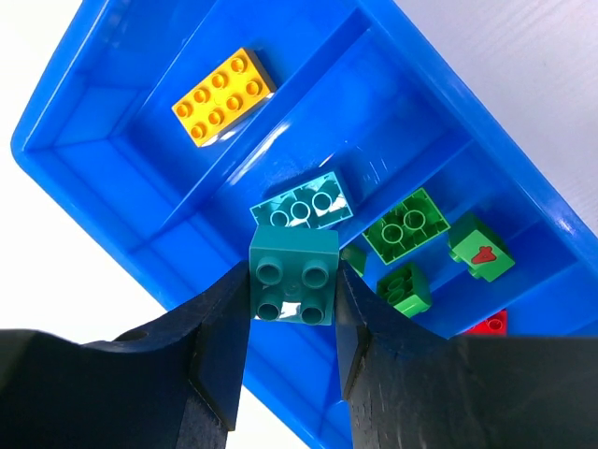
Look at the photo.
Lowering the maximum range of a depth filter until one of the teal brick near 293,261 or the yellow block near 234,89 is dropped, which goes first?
the yellow block
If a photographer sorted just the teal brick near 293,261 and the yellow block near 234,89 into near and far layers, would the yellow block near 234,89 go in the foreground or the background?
the background
